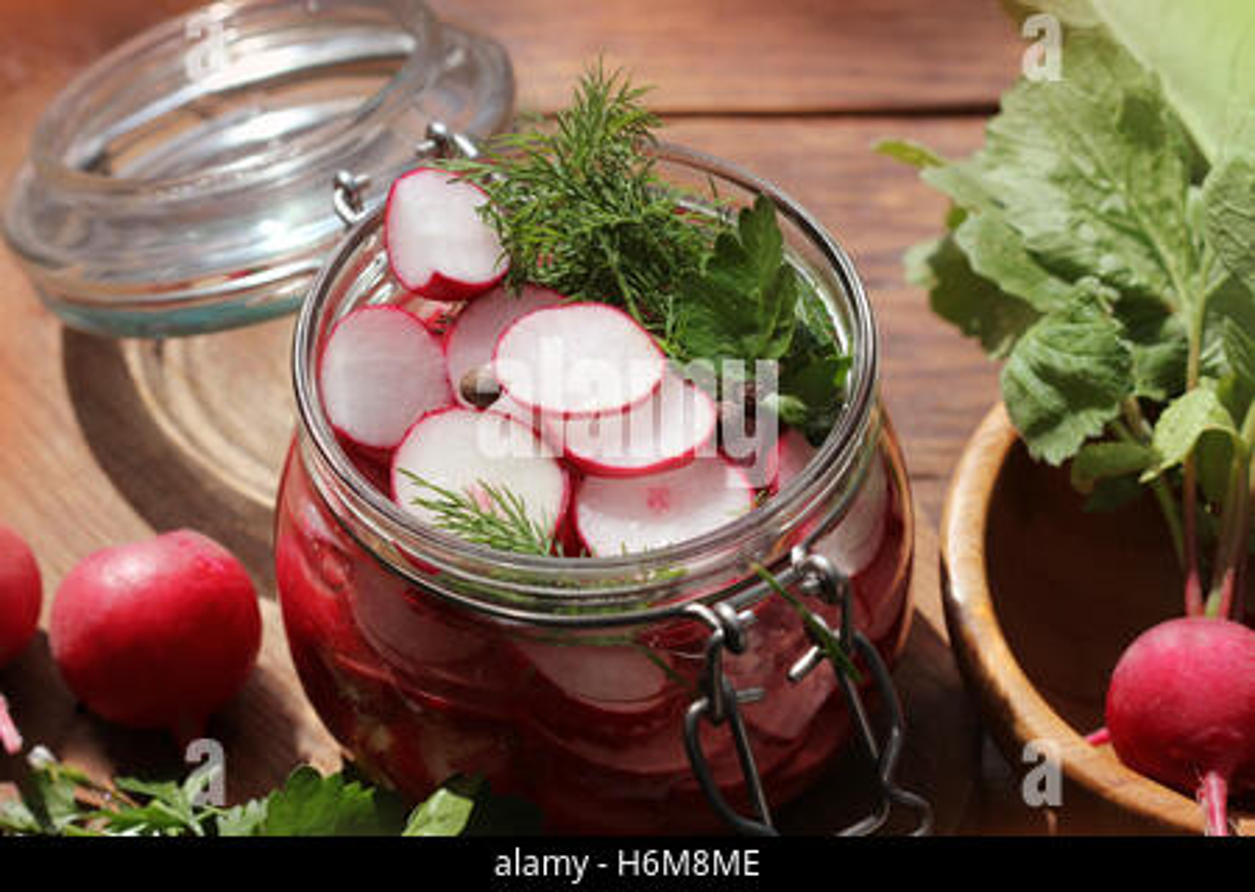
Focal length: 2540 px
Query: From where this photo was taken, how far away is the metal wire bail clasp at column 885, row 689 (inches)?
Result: Close to 16 inches.
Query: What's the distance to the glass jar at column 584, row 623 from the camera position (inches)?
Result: Estimated at 16 inches.
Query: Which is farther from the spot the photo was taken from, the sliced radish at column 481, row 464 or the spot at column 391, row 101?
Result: The spot at column 391, row 101 is the more distant one.
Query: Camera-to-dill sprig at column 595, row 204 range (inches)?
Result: Close to 17 inches.
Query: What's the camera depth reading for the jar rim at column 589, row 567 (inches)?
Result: I'd say 16 inches.
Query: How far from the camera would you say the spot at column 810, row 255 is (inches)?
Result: Estimated at 18 inches.
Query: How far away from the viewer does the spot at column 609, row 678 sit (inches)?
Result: Looks like 16 inches.
